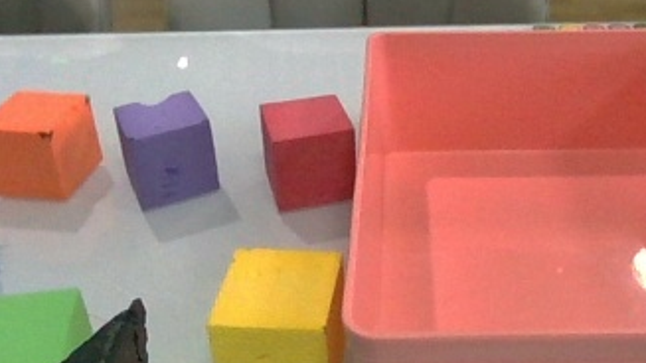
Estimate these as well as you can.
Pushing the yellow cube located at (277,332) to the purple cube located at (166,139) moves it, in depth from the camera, farther
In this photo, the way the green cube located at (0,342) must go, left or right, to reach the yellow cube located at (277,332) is right.
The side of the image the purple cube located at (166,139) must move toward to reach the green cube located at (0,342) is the left.
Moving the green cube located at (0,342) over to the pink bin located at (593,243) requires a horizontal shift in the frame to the right.
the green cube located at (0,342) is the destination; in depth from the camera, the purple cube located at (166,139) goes closer
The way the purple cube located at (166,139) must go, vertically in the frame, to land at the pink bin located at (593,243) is down.
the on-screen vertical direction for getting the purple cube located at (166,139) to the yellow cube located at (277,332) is down
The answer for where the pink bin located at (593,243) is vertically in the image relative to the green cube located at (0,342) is up.
